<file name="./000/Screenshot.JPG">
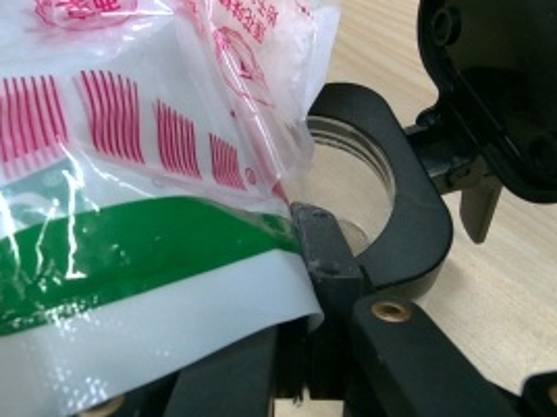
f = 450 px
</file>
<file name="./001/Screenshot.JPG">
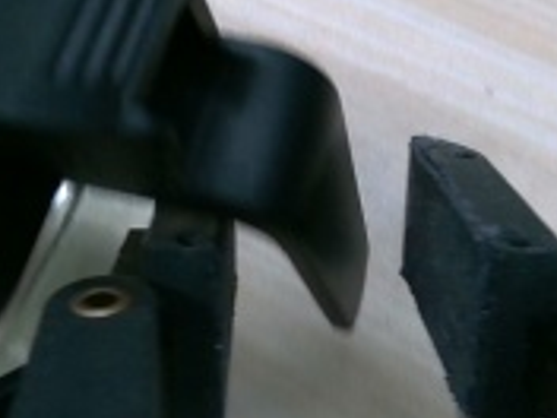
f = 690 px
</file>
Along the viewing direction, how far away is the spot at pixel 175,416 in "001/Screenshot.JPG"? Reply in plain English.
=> 78mm.
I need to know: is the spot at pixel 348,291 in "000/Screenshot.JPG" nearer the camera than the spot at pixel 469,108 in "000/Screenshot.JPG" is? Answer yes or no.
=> yes
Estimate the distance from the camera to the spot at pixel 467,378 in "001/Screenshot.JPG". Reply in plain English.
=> Estimated at 79mm.
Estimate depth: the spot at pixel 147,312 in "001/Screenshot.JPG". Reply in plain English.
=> The spot at pixel 147,312 in "001/Screenshot.JPG" sits about 69mm away.
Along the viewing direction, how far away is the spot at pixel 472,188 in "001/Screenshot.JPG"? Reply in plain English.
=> The camera is 86mm from the spot at pixel 472,188 in "001/Screenshot.JPG".
